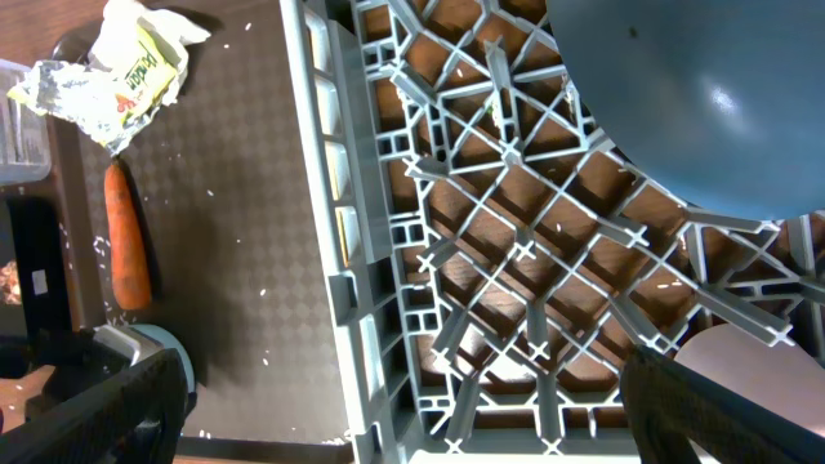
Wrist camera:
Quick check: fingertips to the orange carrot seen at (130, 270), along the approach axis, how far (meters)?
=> The approach-axis offset between the TCP and the orange carrot seen at (130, 270) is 0.253 m.
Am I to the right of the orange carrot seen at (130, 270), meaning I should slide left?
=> yes
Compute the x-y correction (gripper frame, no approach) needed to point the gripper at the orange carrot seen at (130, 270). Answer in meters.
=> The in-plane displacement from the gripper axis to the orange carrot seen at (130, 270) amounts to 0.253 m to the left and 0.118 m down.
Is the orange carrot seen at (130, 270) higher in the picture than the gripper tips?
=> Yes.
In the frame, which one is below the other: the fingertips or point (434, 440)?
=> Point (434, 440) appears below the fingertips in the frame.
